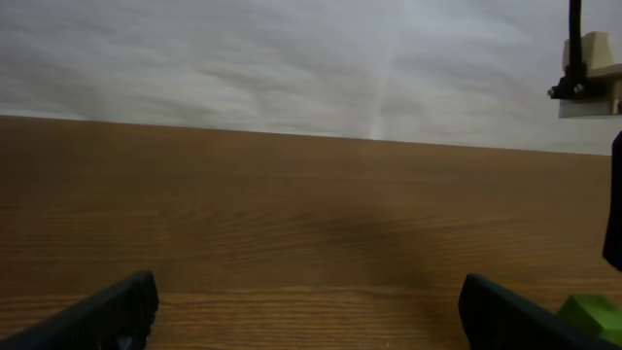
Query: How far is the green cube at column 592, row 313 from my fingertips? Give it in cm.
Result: 22.7
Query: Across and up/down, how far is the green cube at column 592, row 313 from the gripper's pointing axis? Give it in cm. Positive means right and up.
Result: (18.8, -9.9)
